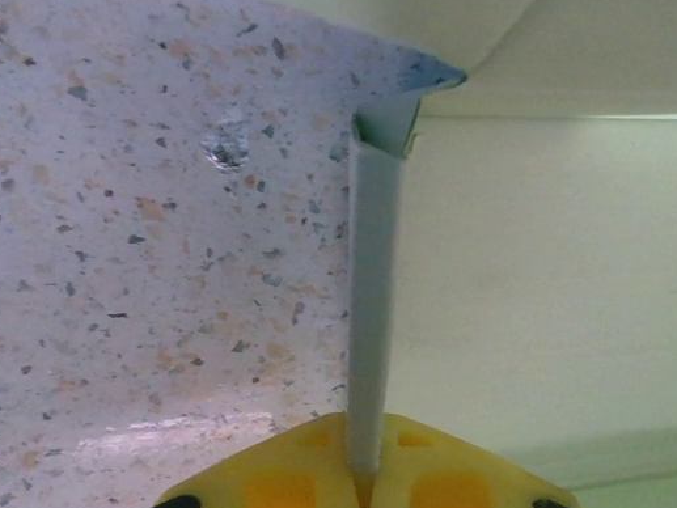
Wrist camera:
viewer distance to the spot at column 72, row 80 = 0.09 m
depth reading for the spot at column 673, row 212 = 0.12 m
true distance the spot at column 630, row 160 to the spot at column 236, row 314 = 0.09 m
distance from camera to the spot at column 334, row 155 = 0.10 m
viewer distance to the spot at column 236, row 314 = 0.10 m
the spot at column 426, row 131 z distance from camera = 0.10 m
